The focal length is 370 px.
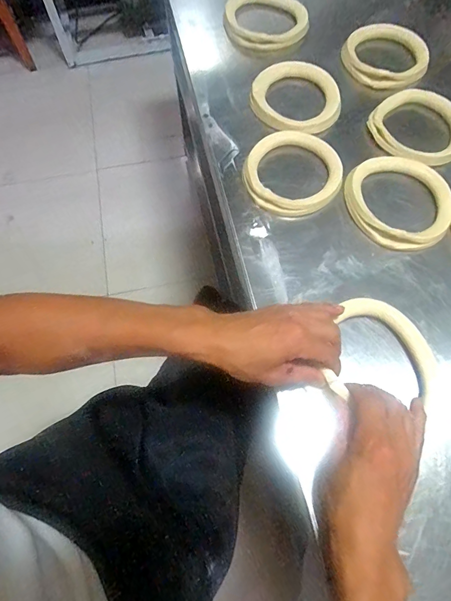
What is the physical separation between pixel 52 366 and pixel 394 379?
1.187 ft

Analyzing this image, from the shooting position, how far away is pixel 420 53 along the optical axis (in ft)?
2.060

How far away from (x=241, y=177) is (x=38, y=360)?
1.123 feet

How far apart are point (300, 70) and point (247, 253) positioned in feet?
1.124

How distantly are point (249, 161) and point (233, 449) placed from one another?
411 millimetres

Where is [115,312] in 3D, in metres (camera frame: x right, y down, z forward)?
(-0.106, 0.011, 0.359)

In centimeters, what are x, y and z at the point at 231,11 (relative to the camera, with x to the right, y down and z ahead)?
(1.1, -52.8, 68.1)

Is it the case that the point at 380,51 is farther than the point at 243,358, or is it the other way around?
the point at 380,51

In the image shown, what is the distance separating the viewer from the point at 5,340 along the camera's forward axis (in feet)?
1.121

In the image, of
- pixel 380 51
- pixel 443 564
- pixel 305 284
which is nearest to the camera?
pixel 443 564

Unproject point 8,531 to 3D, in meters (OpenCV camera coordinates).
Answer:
(-0.196, 0.208, 0.336)

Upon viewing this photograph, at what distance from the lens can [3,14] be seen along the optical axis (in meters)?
1.768

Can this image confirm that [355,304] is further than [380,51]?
No

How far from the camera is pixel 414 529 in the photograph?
13.70 inches

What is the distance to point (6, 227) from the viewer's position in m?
1.439

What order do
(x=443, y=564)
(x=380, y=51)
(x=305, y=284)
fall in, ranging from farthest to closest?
(x=380, y=51), (x=305, y=284), (x=443, y=564)

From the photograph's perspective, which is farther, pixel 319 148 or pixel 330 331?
pixel 319 148

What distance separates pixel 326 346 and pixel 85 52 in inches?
87.48

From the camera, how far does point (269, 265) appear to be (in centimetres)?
45.9

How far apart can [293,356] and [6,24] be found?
228.9 cm

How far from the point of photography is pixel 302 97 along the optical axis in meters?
0.593

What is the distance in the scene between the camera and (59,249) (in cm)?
139.9

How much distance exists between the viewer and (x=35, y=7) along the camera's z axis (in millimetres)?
1945
